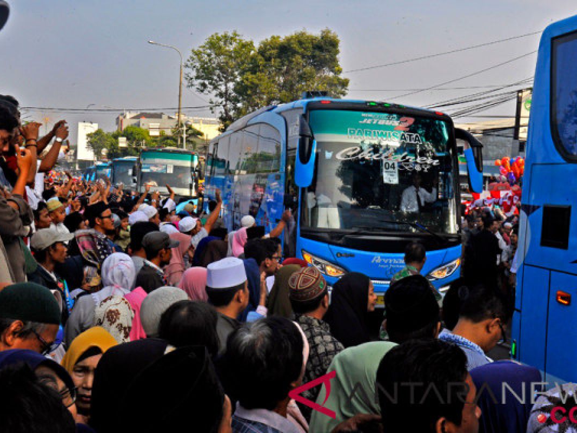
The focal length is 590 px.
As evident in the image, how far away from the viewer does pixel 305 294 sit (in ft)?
13.3

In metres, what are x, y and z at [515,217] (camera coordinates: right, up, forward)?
(5.49, -0.02, 14.30)

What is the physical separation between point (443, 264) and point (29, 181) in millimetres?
6697

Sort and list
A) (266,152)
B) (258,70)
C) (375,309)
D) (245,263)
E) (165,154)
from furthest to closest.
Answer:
(258,70), (165,154), (266,152), (375,309), (245,263)

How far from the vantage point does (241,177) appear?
47.6 ft

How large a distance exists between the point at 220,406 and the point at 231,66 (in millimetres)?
36534

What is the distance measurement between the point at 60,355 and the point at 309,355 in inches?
66.6

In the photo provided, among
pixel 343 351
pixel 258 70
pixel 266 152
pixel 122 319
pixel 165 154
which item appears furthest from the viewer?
pixel 258 70

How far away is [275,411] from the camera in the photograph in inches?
102

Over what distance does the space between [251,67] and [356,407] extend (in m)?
35.6

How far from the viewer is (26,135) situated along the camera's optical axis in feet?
15.7

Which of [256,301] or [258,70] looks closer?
[256,301]

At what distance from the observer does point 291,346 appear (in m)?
2.71

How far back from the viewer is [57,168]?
6720 cm

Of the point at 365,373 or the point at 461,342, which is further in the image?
the point at 461,342

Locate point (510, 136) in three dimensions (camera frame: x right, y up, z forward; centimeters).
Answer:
(1319, 473, 3512)

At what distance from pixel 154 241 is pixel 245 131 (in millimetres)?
9010

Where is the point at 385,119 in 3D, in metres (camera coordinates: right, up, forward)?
(1.56, 1.56, 9.54)

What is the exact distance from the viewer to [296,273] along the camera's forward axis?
4.32m

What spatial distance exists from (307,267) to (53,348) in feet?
6.15

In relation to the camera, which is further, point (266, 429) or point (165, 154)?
point (165, 154)

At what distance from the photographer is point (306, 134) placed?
8857 mm

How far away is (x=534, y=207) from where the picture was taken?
541cm
